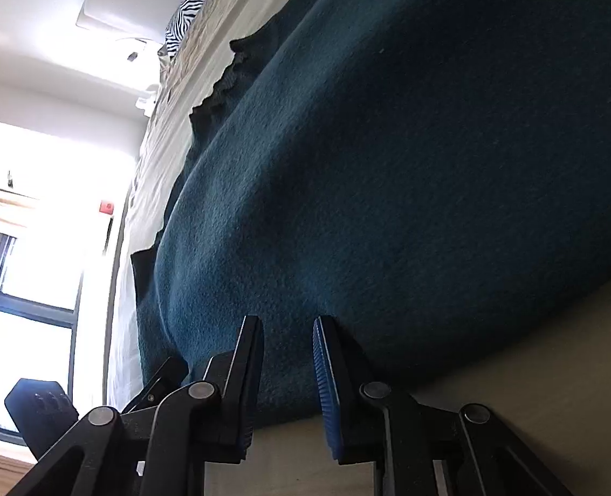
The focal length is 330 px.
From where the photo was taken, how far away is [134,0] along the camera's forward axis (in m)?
1.194

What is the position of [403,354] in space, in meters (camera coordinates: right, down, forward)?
(0.032, 0.035, 0.102)

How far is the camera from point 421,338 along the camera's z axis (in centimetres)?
9.8

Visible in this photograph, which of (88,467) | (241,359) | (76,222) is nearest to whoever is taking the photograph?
(88,467)

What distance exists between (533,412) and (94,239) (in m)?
3.001

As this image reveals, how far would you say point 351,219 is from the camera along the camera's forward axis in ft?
0.398

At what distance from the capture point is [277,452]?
0.153 metres

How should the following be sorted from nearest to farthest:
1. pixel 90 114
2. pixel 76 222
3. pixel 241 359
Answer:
pixel 241 359, pixel 90 114, pixel 76 222

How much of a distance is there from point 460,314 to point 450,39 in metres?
0.095

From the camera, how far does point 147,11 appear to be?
4.150 feet

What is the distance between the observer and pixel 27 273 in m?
2.051

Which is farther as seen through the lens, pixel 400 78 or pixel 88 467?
pixel 400 78

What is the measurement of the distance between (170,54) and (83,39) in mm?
822

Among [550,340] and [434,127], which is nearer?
[550,340]

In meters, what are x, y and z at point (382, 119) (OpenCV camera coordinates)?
(0.029, -0.048, 0.115)

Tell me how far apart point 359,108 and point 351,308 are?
0.251ft

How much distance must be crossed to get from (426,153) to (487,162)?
22 millimetres

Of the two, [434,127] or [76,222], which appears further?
[76,222]

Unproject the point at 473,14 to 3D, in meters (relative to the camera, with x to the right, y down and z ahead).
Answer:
(0.063, -0.084, 0.087)

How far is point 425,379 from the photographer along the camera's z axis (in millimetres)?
101

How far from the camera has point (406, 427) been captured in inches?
2.53

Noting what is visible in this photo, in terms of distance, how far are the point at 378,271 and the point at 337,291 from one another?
0.019 meters

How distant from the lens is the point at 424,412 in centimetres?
7.5
